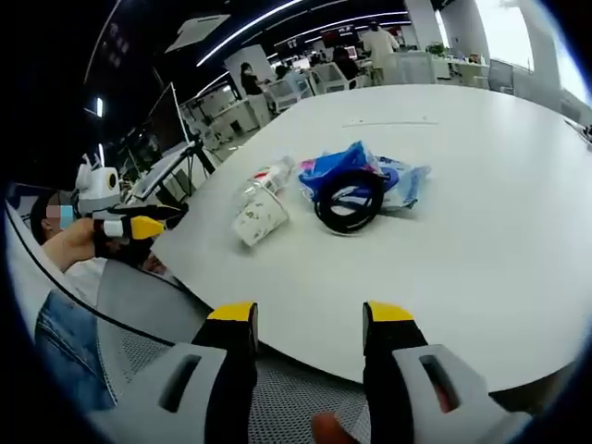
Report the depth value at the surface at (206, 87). 382.7 cm
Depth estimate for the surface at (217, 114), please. 407.8 cm
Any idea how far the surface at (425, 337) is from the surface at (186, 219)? 60.1 cm
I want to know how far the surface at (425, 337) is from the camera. 14.1 cm
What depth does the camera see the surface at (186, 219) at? 49.6 cm
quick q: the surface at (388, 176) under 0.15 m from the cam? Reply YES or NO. NO
